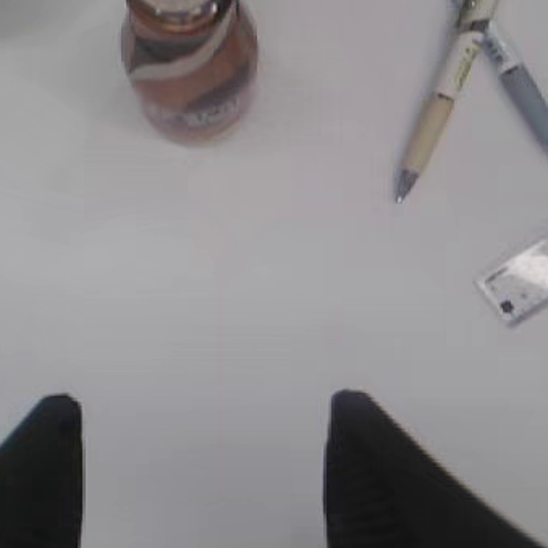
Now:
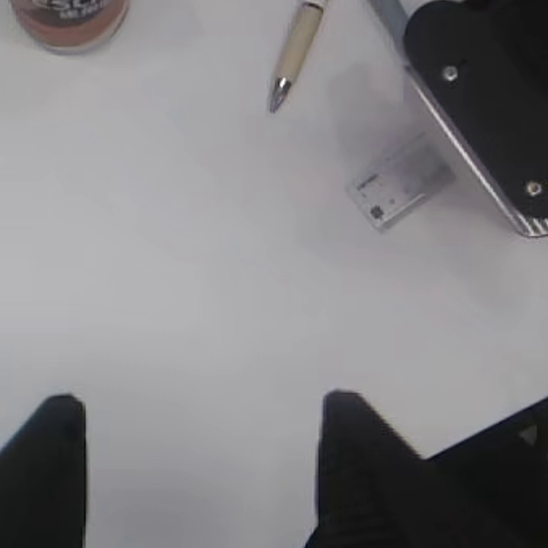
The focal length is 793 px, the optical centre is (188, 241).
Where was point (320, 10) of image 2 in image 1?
[451, 101]
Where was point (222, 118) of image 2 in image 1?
[345, 209]
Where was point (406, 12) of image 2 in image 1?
[544, 98]
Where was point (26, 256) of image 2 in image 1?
[152, 343]
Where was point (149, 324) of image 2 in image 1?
[269, 414]
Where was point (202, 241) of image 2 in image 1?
[323, 333]
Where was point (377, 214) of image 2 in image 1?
[507, 308]
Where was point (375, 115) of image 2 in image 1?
[508, 206]
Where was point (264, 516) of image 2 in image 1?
out of view
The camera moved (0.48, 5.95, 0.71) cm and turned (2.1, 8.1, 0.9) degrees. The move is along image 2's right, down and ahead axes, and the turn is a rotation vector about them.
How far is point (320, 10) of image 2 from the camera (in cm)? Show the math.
Match in image 1: (451, 101)
Lens distortion: small
With the camera's turn undone = (451, 101) rotated by (-2.1, -8.1, -0.9) degrees = (328, 132)
Shift in y = 132 - 10 = 122 px
Pixels from centre = 132 - 241 = -109 px
Depth = (focal length × move down - pixels from centre × move ahead) / shift = (793 × 5.95 - (-109) × 0.71) / 122 = (4718.35 - (-77.39)) / 122 = 4795.74 / 122 = 39.3 cm
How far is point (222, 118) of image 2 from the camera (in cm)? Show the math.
Match in image 1: (345, 209)
Lens distortion: small
With the camera's turn undone = (345, 209) rotated by (-2.1, -8.1, -0.9) degrees = (231, 237)
Shift in y = 237 - 118 = 119 px
Pixels from centre = 237 - 241 = -4 px
Depth = (focal length × move down - pixels from centre × move ahead) / shift = (793 × 5.95 - (-4) × 0.71) / 119 = (4718.35 - (-2.84)) / 119 = 4721.19 / 119 = 39.7 cm
